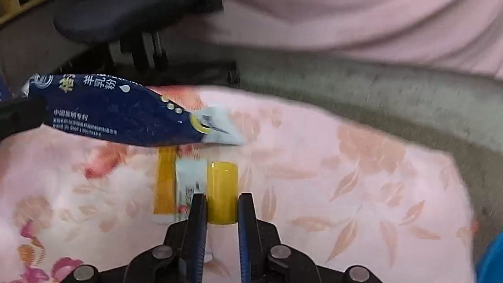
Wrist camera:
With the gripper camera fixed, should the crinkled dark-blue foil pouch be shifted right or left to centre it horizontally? Right.
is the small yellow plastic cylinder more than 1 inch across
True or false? False.
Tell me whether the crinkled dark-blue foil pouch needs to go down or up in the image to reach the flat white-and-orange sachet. Down.
